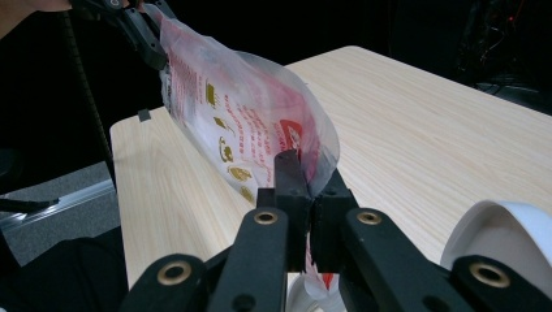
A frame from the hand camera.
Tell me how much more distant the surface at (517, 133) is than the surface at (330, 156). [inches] 11.8
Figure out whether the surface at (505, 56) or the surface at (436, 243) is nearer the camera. surface at (436, 243)
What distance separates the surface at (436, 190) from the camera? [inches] 13.1
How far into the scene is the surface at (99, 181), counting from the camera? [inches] 52.5
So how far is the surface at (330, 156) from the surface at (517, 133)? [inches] 17.4
